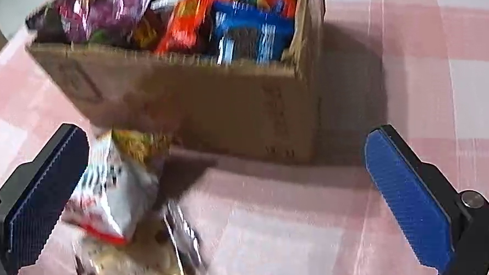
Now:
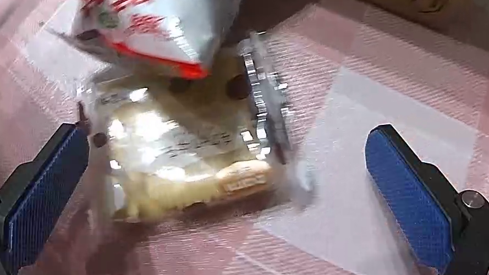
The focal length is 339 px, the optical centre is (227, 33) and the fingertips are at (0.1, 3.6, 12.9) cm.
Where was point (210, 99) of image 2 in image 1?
[147, 244]
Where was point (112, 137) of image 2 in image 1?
[98, 274]
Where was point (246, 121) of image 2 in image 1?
[169, 255]
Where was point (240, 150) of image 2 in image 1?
[167, 272]
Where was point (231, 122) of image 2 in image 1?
[160, 256]
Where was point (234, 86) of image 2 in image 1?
[159, 235]
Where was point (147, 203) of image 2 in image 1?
out of view
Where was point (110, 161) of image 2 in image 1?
out of view
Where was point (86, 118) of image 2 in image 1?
[81, 265]
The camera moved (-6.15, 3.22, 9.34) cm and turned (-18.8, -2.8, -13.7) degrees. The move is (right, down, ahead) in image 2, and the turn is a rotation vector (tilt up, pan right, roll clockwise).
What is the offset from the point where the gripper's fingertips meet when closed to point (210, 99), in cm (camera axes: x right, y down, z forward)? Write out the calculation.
Same point in image 1: (147, 244)
Lens distortion: too large to triangulate
Depth ≈ 13.7 cm
Right of the camera = (x - centre x) × depth / focal length = (210 - 227) × 13.7 / 339 = -0.7 cm
Down from the camera = (y - centre y) × depth / focal length = (99 - 33) × 13.7 / 339 = 2.7 cm
Offset = (right, down, depth) - fingertips = (-0.7, 2.7, 13.7) - (0.1, 3.6, 12.9) = (-0.8, -0.9, 0.8) cm
Between the fingers? maybe
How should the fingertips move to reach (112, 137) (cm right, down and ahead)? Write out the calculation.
Same point in image 1: (98, 274)
Lens distortion: too large to triangulate
Depth ≈ 13.3 cm
Right of the camera ≈ -4.9 cm
Down from the camera ≈ 4.4 cm
Offset = (right, down, depth) - fingertips = (-4.9, 4.4, 13.3) - (0.1, 3.6, 12.9) = (-5.0, 0.8, 0.4) cm
Between the fingers? maybe
